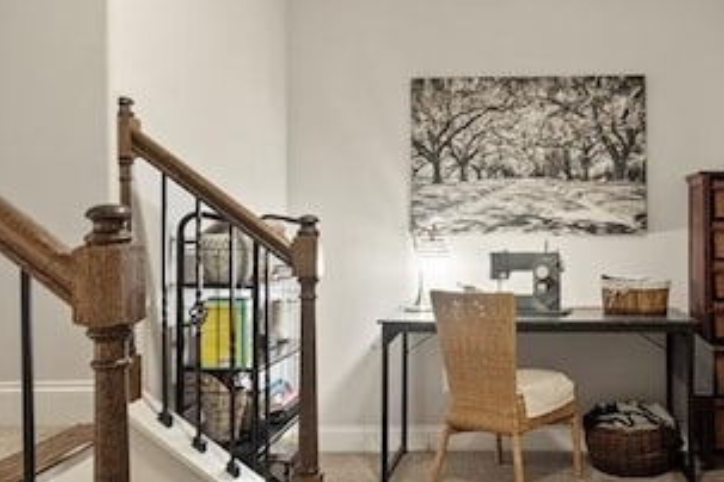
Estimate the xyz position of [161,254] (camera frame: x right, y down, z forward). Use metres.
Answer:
(-0.68, 0.04, 2.96)

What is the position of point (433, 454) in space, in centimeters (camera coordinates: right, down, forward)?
(39, 113, 421)

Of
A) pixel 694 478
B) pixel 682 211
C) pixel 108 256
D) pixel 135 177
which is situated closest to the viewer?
pixel 108 256

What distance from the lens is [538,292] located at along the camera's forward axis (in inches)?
155

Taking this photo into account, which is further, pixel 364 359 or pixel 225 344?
pixel 364 359

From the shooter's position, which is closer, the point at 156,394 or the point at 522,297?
the point at 156,394

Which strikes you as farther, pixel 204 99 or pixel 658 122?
pixel 658 122

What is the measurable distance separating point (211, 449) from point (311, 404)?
1.18 feet

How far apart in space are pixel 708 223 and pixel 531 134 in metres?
1.08

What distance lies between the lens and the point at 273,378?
3.36m

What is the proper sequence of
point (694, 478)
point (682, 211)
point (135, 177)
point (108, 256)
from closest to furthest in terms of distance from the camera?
point (108, 256) < point (135, 177) < point (694, 478) < point (682, 211)

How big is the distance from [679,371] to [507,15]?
2139 mm

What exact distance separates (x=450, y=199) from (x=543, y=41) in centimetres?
100

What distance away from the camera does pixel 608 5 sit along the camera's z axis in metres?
4.13

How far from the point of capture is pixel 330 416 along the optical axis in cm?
446

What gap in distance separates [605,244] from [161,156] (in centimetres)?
245

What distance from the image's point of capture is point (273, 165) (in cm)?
428

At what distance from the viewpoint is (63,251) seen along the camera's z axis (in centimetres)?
134

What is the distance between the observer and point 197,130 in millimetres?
3365

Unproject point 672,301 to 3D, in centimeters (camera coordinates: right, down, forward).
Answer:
(170, 34, 411)

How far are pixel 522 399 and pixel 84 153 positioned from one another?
6.29 feet

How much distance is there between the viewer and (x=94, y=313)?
132 cm

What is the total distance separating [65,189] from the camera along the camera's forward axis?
2.74 m
